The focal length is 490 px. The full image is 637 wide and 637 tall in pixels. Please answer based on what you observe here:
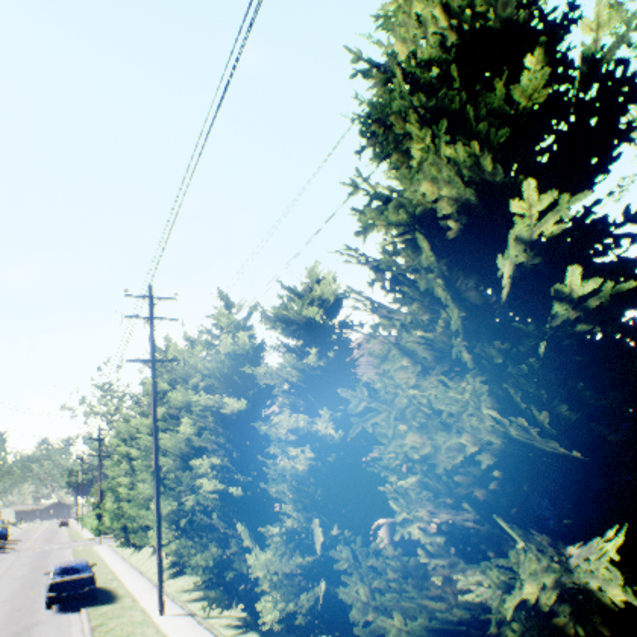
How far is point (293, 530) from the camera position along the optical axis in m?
9.61

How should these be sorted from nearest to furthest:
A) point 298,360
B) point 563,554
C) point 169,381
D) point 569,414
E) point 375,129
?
point 563,554 → point 569,414 → point 375,129 → point 298,360 → point 169,381

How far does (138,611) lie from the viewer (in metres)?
15.3

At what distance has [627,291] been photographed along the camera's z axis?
6356mm

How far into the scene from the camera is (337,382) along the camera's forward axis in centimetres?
1116

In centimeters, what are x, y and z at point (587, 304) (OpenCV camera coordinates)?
(268, -9, 532)

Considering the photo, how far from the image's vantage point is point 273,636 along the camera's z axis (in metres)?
12.2

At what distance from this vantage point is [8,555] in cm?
3891

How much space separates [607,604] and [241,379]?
1298cm

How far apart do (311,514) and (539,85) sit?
8424 mm

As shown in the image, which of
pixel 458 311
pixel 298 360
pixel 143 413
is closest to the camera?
pixel 458 311

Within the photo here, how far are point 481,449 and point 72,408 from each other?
66.0 metres

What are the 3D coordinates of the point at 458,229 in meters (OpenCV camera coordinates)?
(1.71, -1.05, 6.53)

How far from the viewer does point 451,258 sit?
270 inches

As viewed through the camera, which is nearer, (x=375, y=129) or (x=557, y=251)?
(x=557, y=251)

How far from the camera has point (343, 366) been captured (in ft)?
35.9

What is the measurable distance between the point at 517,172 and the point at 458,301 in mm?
1661

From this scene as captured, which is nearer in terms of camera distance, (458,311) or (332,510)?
(458,311)

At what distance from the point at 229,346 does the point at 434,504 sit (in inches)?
428

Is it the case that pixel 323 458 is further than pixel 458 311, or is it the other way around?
pixel 323 458

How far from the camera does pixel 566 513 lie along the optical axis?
628cm

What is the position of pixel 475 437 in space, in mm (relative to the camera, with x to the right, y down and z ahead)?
(1677, 1326, 5370)

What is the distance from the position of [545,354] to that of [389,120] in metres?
4.19
